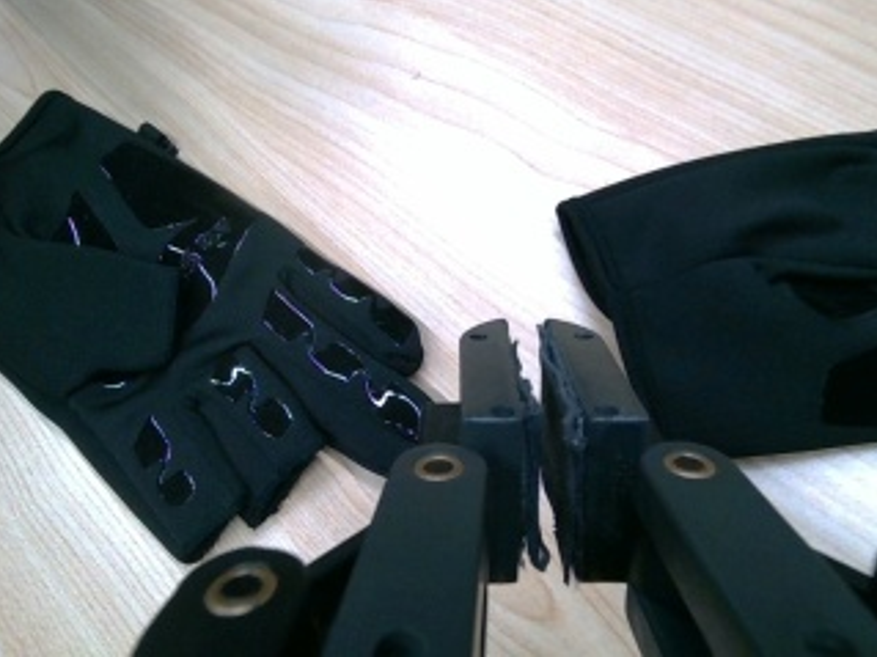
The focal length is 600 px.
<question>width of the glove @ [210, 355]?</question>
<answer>About 9.4 cm across.</answer>
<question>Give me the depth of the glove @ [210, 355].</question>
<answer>It's roughly 18.5 cm from the lens.</answer>
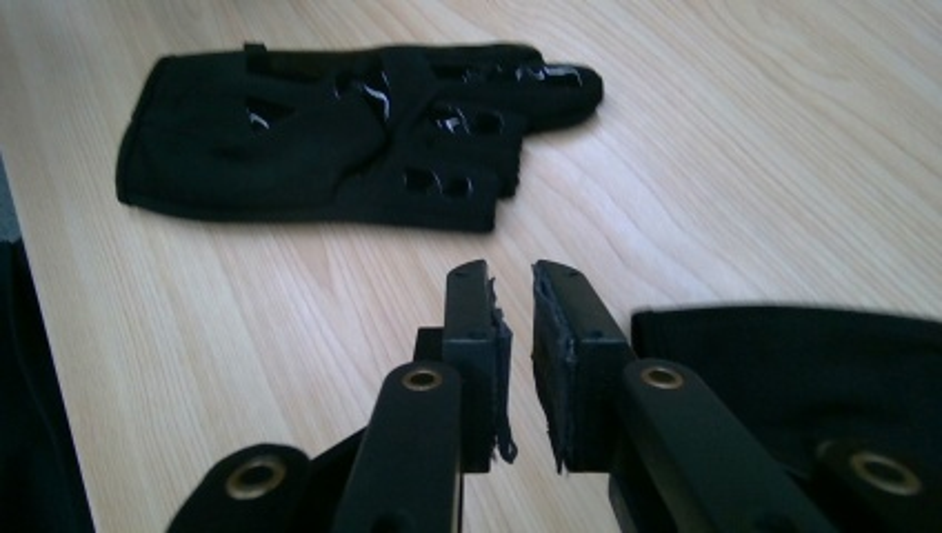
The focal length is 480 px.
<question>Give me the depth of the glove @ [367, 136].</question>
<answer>It's roughly 21.2 cm from the lens.</answer>
